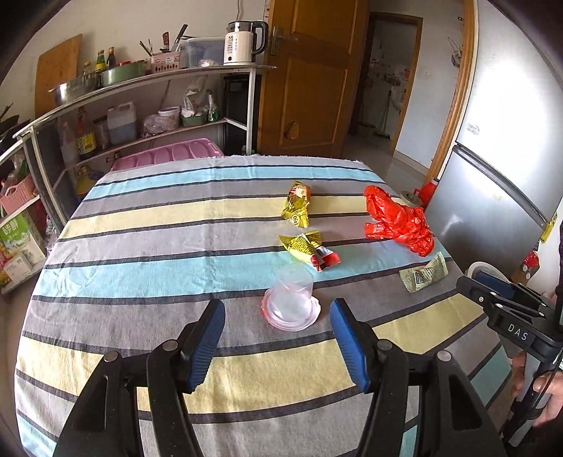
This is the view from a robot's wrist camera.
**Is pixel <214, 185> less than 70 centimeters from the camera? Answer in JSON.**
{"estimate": true}

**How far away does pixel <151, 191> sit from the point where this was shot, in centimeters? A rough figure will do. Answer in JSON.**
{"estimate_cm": 29}

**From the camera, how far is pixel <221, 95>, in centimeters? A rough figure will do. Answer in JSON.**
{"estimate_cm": 106}

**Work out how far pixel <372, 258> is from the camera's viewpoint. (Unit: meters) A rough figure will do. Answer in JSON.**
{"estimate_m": 0.23}

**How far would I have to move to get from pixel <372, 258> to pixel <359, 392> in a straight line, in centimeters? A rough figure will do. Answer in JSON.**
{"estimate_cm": 15}

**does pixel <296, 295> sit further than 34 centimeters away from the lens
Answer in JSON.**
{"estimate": false}

